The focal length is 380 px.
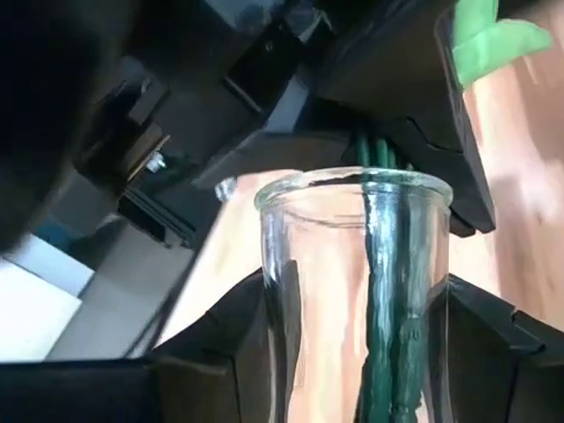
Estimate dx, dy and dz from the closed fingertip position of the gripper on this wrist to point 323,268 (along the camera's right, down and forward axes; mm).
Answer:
(-12, -6, -26)

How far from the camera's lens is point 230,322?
7.1cm

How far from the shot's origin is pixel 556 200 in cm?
20.6

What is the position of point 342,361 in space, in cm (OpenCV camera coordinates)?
(1.3, 3.1, 7.9)

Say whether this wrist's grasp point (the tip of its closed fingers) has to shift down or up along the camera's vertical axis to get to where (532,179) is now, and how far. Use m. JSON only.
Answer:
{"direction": "up", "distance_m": 0.039}

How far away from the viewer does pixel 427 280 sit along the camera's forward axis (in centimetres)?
8.0

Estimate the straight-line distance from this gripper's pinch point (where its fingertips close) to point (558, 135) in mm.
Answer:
217

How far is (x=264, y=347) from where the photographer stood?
79mm

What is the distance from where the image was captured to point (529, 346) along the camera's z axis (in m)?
0.057

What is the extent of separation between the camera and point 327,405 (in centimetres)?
7.9

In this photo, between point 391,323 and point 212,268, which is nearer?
point 391,323

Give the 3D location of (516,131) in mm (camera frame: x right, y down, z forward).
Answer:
(172, -59, 263)

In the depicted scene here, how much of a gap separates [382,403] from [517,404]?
0.028m

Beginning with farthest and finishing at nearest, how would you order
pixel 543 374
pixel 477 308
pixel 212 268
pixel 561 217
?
pixel 212 268, pixel 561 217, pixel 477 308, pixel 543 374

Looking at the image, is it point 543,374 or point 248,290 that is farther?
point 248,290

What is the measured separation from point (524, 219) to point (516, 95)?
13.2 centimetres

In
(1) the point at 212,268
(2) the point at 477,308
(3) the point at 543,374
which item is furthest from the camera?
(1) the point at 212,268

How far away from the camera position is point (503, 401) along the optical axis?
0.060 m

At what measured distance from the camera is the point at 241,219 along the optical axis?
0.473 meters

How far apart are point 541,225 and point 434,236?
166mm

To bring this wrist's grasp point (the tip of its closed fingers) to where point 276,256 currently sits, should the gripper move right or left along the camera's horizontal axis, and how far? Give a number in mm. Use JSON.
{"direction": "left", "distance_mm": 23}

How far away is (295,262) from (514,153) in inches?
9.31

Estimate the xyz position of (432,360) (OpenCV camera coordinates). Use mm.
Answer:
(33, 32, 79)

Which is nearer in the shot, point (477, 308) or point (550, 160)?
point (477, 308)

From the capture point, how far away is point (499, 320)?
0.218 ft

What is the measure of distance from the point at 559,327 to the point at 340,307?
0.149 metres

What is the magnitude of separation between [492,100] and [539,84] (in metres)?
0.036
